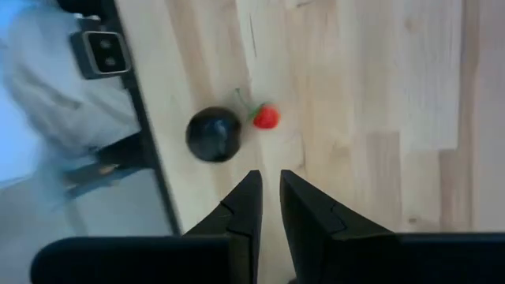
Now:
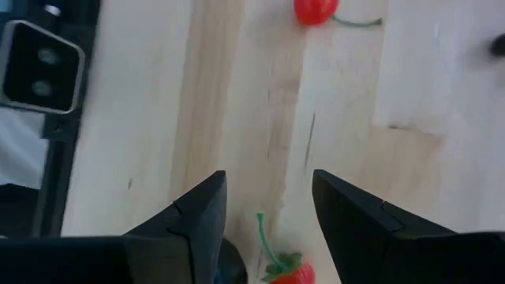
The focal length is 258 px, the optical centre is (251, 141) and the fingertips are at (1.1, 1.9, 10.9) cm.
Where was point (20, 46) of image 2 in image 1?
[93, 44]
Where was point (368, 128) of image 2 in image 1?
[283, 12]
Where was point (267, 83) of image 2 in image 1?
[217, 7]
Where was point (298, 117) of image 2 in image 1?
[241, 20]
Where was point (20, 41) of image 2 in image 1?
[92, 41]
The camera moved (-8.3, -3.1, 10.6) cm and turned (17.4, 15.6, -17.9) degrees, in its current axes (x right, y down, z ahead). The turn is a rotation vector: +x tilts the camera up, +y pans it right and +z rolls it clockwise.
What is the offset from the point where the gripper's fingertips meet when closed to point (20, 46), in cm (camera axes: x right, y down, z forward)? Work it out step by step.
Same point in image 1: (93, 44)
Lens distortion: small
Without the rotation = (93, 44) rotated by (-17.4, -15.6, 17.9) degrees = (33, 56)
Parallax in x = 33 - 20 = 13 px
Pixels from centre = 33 - 251 = -218 px
Depth = (focal length · move right - pixels from centre · move ahead) / parallax = (258 · (-8.3) - (-218) · 10.6) / 13 = (-2141.4 - (-2310.8)) / 13 = 169.4 / 13 = 13.0 cm
Right of the camera = (x - centre x) · depth / focal length = (20 - 251) · 13.0 / 258 = -11.6 cm
Down from the camera = (y - centre y) · depth / focal length = (46 - 141) · 13.0 / 258 = -4.8 cm
From the fingertips = (right, down, depth) - fingertips = (-11.6, -4.8, 13.0) - (1.1, 1.9, 10.9) = (-12.7, -6.7, 2.1) cm
Between the fingers? no
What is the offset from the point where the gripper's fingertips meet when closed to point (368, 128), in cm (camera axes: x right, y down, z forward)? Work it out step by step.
Same point in image 1: (283, 12)
Lens distortion: small
Without the rotation = (283, 12) rotated by (-17.4, -15.6, 17.9) degrees = (236, 103)
Parallax in x = 236 - 368 = -132 px
Pixels from centre = 236 - 251 = -15 px
Depth = (focal length · move right - pixels from centre · move ahead) / parallax = (258 · (-8.3) - (-15) · 10.6) / (-132) = (-2141.4 - (-159)) / (-132) = -1982.4 / (-132) = 15.0 cm
Right of the camera = (x - centre x) · depth / focal length = (368 - 251) · 15.0 / 258 = 6.8 cm
Down from the camera = (y - centre y) · depth / focal length = (128 - 141) · 15.0 / 258 = -0.8 cm
From the fingertips = (right, down, depth) - fingertips = (6.8, -0.8, 15.0) - (1.1, 1.9, 10.9) = (5.7, -2.7, 4.1) cm
Between the fingers? no
